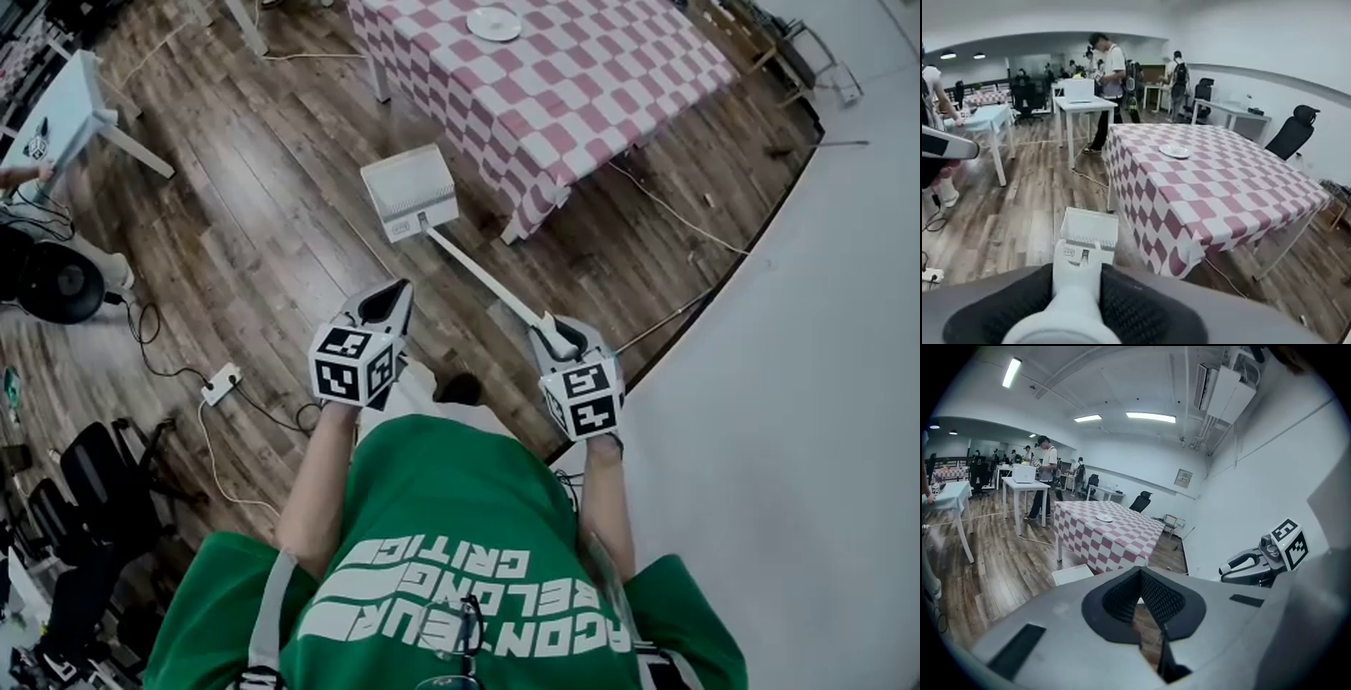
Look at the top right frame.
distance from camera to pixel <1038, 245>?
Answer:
Depth: 1122 mm.
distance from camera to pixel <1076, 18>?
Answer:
Depth: 3355 mm.
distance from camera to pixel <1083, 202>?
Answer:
Depth: 1616 mm.
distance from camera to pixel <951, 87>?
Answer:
Depth: 3271 mm.
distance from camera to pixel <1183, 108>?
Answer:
Depth: 4399 mm.
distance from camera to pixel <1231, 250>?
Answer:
Depth: 1411 mm.
